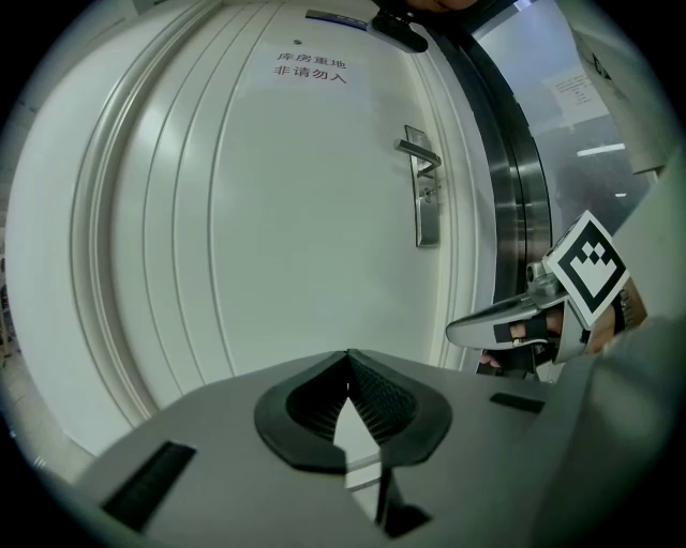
<question>Looking from the camera, how much further away is the spot at pixel (x=487, y=295) than the spot at pixel (x=383, y=134)? I need it in centimeters.</question>
<answer>About 13 cm</answer>
<question>Looking from the camera, how much further away is the spot at pixel (x=361, y=203) than the spot at pixel (x=235, y=275)? I need it in centimeters.</question>
<answer>About 6 cm</answer>
<question>How far do you reckon the white door at (x=269, y=215) is from the spot at pixel (x=487, y=295)? I need it in centimeters.</question>
<answer>About 68 cm</answer>
<question>Is the white door at (x=269, y=215) less than 11 cm away from where the picture was taken? Reply YES or NO.</question>
<answer>NO</answer>
<question>Tell me the distance from the viewpoint to the spot at pixel (x=373, y=133). I need it in centimeters.</question>
<answer>About 31 cm</answer>
<question>How much is the distance from the spot at pixel (x=314, y=263) to the spot at pixel (x=235, y=275)? I need it in centimeters.</question>
<answer>About 15 cm</answer>
